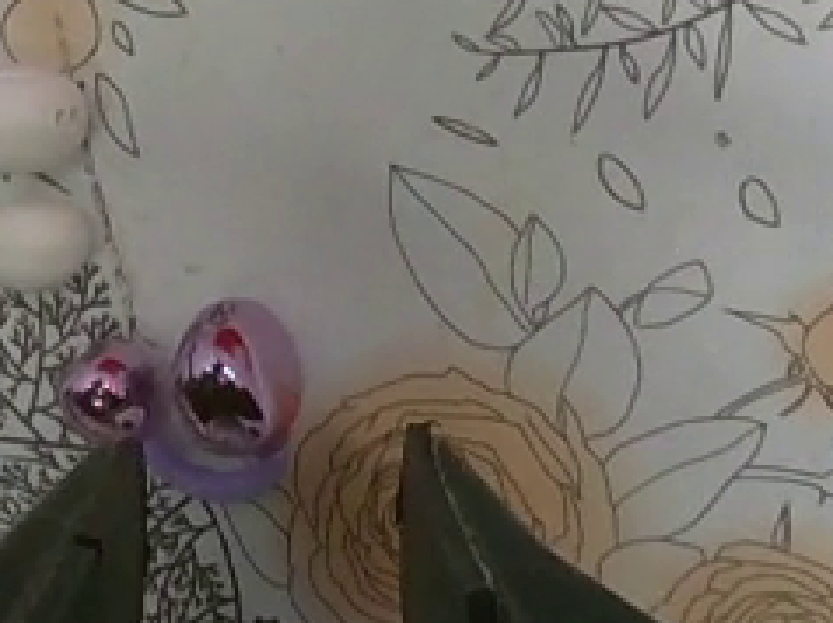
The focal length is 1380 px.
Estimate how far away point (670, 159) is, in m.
0.157
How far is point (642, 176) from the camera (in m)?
0.158
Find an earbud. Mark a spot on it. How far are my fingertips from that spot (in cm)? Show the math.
Where the fingertips would meet: at (272, 476), depth ≈ 14.9 cm
Earbud: at (8, 117), depth ≈ 16.0 cm
Ahead = object depth - fingertip depth = 16.0 - 14.9 = 1.1 cm
Right of the fingertips ≈ -3.1 cm
Down from the fingertips ≈ -4.0 cm
Straight-line distance = √(ahead² + right² + down²) = √(1.1² + (-3.1)² + (-4.0)²) = 5.2 cm
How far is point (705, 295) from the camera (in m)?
0.159
